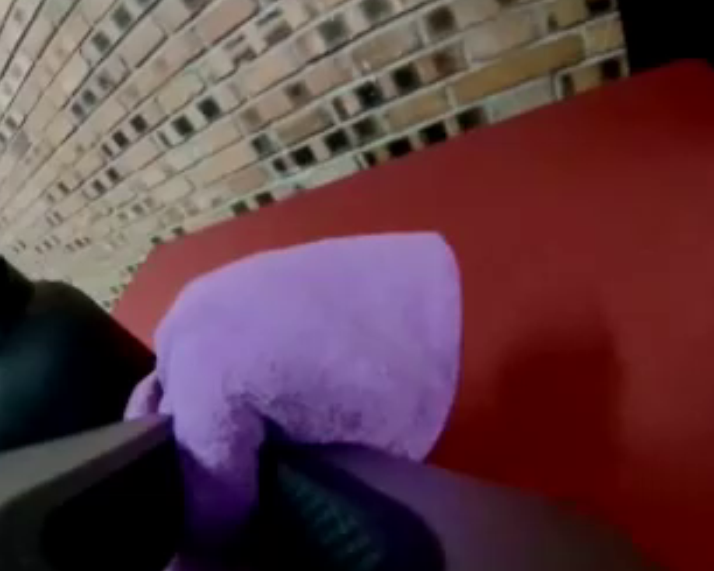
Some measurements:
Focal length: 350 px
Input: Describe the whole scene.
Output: A gripper at the bottom of the view holds a purple cloth over a flat red surface. Behind it is a patterned area of beige and tan blocks with small dark squares, and there are dark areas at the left edge and in the top right corner.
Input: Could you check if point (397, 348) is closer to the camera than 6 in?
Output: Yes.
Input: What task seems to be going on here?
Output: Picking up or moving a cloth
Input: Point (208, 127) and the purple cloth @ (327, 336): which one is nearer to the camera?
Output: purple cloth @ (327, 336)
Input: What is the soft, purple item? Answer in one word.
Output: Cloth
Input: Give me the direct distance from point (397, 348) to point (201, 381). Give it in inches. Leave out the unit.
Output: 2.2
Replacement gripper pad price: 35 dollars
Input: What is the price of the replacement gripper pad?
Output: The replacement gripper pad costs 35 dollars.
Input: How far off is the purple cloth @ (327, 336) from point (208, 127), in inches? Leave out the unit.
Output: 26.7
